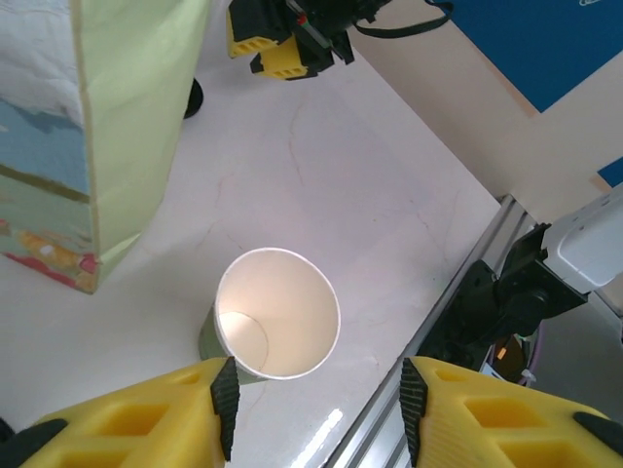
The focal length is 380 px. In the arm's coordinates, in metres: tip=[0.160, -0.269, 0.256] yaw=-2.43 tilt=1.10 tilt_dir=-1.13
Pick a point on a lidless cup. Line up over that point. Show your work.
Lidless cup: at (277, 314)
Spot straight below the gripper: (163, 449)
Error right in the image ≈ 0.067 m
Error up in the image ≈ 0.099 m
Image right, in the arm's axes = (cos(yaw), sin(yaw)) = (cos(-2.43), sin(-2.43)) = (-0.757, -0.653)
Image up, in the arm's axes = (-sin(yaw), cos(yaw)) = (0.653, -0.757)
Move = error right × image right + error up × image up = 0.067 × (-0.757, -0.653) + 0.099 × (0.653, -0.757) = (0.014, -0.119) m
New position = tip + move = (0.160, -0.269) + (0.014, -0.119) = (0.174, -0.388) m
Length of the move = √(0.014² + (-0.119)²) = 0.120 m
Lined up already (within 0.02 m)? 0.120 ≥ 0.02, so no
